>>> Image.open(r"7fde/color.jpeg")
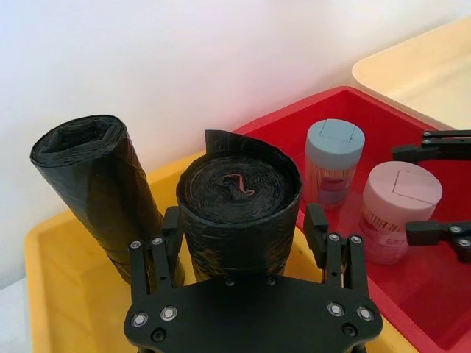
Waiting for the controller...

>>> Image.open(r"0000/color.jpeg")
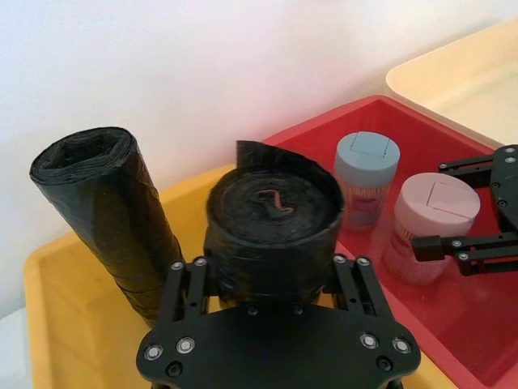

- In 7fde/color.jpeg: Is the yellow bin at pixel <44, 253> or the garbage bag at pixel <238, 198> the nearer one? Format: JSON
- {"value": "garbage bag"}
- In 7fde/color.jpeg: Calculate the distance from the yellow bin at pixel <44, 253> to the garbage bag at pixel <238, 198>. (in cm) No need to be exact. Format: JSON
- {"value_cm": 19}
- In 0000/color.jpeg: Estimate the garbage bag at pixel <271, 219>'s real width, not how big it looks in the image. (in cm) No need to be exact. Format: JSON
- {"value_cm": 5}
